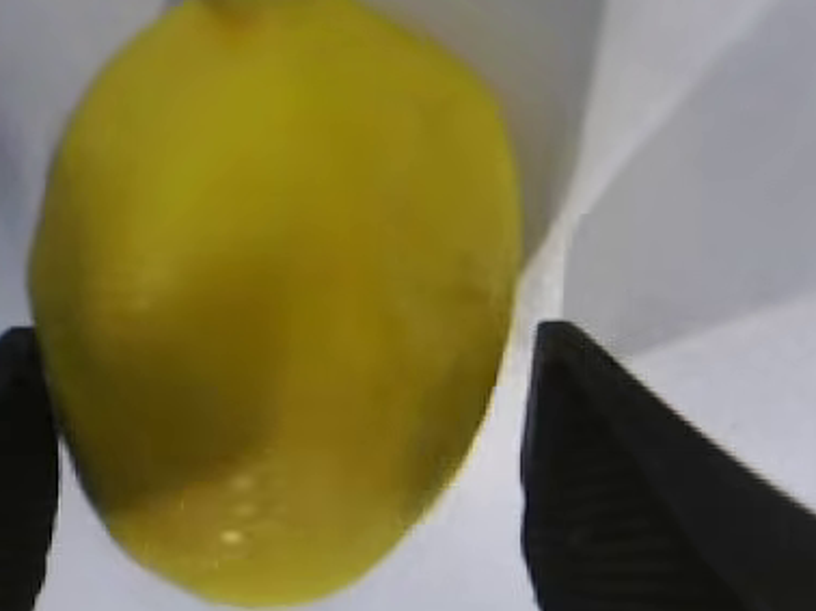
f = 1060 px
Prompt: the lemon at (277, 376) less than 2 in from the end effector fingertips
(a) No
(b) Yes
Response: b

